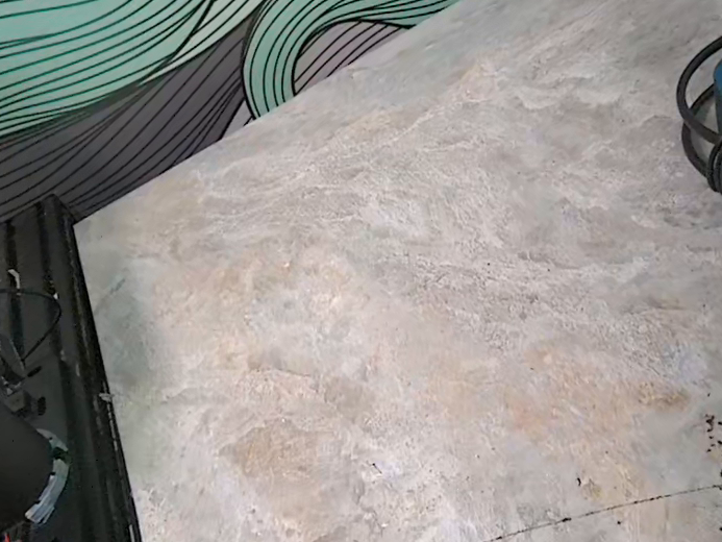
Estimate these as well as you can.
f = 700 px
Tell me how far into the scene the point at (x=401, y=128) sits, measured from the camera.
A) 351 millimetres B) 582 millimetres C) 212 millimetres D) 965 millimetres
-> B
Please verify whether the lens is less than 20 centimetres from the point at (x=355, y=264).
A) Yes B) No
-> B
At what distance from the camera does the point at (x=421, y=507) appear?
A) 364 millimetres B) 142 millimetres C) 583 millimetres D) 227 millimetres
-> A
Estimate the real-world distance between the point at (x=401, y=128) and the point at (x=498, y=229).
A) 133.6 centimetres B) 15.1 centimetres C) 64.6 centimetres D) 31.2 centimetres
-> B
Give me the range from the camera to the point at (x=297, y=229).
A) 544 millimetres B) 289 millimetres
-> A
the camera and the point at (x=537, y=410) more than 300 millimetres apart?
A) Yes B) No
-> A
